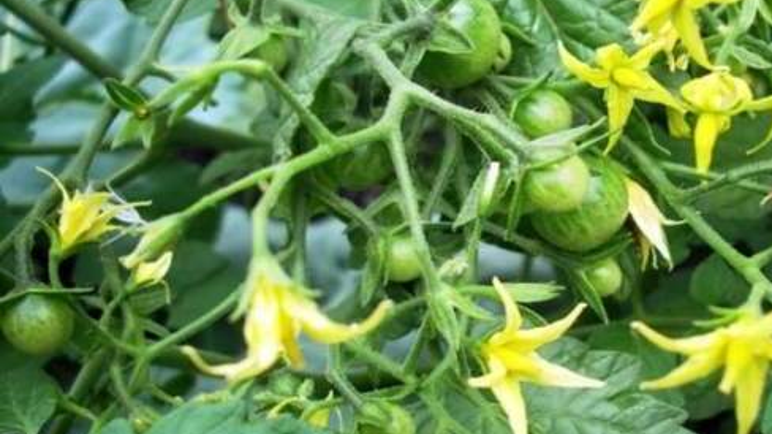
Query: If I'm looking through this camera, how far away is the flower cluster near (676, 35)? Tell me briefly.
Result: Estimated at 36.2 centimeters.
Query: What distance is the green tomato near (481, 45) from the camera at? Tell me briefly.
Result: About 37.6 centimeters from the camera.
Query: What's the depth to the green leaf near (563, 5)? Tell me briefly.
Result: I'd say 40.5 centimeters.
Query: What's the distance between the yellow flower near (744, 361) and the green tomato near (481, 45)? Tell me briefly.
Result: Estimated: 8.6 centimeters.
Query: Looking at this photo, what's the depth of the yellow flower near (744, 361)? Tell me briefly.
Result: The depth is 31.6 centimeters.
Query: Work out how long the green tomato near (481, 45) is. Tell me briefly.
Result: Probably 1.6 centimeters.
